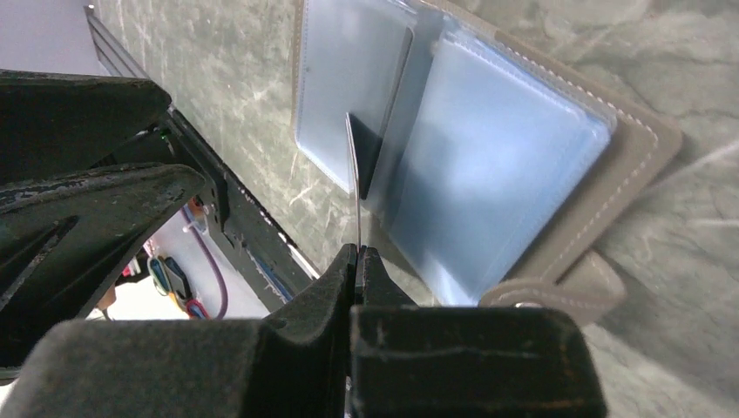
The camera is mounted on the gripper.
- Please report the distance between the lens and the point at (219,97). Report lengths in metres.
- The camera is separated from the point at (219,97) by 0.297 m.
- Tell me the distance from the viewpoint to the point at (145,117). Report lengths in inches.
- The point at (145,117) is at a depth of 5.7 in.
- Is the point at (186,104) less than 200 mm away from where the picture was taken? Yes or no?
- no
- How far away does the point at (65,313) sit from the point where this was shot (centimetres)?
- The z-distance from the camera to the point at (65,313) is 12.2 cm.
